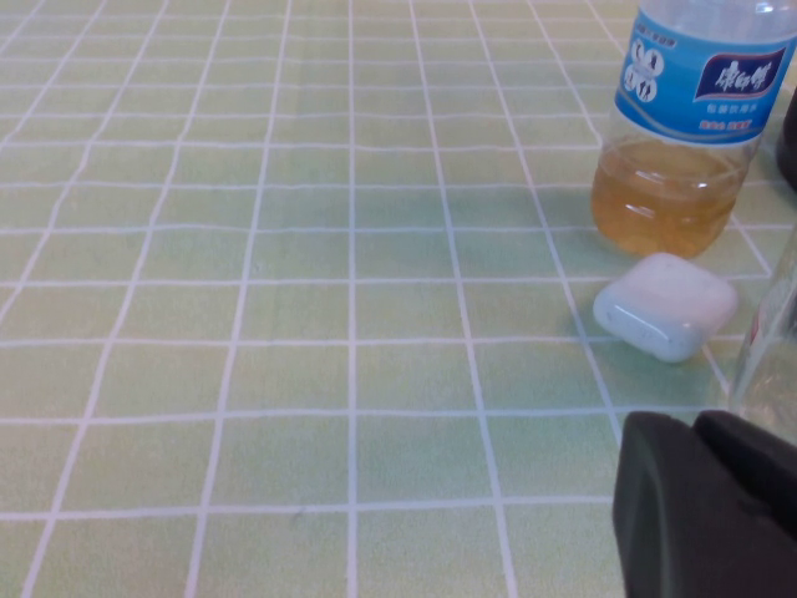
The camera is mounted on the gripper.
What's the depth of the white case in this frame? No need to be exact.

Around 30 cm.

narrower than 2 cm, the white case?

No.

